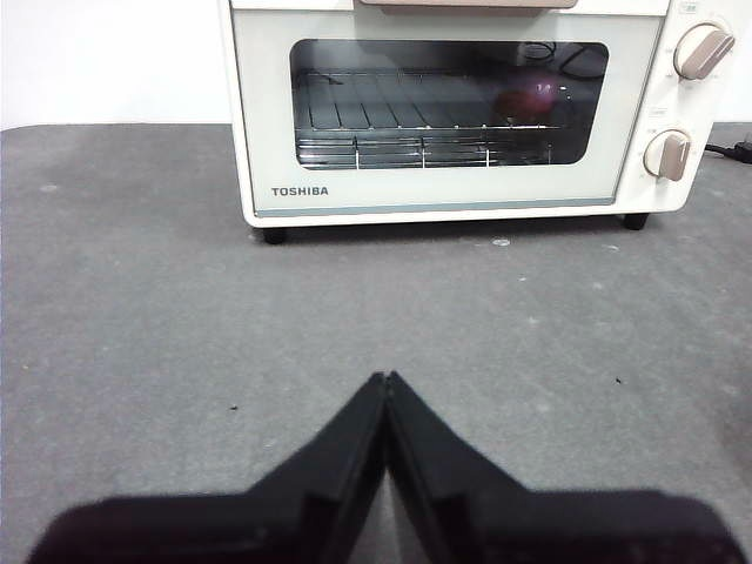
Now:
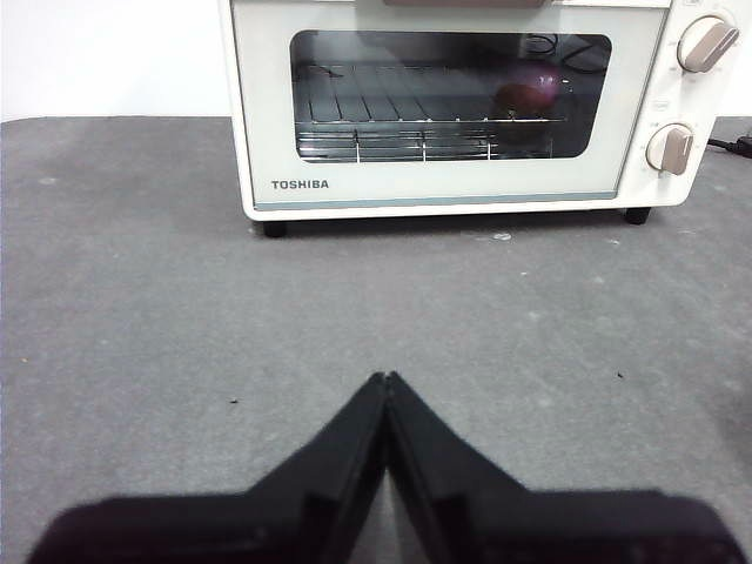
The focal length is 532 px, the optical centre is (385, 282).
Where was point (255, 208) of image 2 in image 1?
[255, 215]
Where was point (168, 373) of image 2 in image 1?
[168, 379]
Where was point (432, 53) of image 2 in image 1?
[432, 61]
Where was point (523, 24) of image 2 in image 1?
[521, 32]
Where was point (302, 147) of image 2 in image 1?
[302, 154]
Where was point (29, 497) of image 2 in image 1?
[30, 504]
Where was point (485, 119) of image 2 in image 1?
[484, 126]
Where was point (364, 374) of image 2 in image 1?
[364, 378]
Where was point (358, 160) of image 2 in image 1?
[358, 167]
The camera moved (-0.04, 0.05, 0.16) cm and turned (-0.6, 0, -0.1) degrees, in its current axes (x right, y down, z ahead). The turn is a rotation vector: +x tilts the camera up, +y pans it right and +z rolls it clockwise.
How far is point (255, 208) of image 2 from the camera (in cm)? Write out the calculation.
Same point in image 1: (255, 215)
Lens distortion: small
Without the rotation = (255, 215) rotated by (0.6, 0, 0.1) degrees = (255, 209)
Parallax in y = 209 − 208 = 1 px, too small to triangulate
Depth ≈ 39.8 cm
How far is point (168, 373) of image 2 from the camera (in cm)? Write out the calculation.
Same point in image 1: (168, 379)
Lens distortion: small
Without the rotation = (168, 379) rotated by (0.6, 0, 0.1) degrees = (168, 373)
Parallax in x = 168 − 168 = 0 px, too small to triangulate
Depth ≈ 30.2 cm
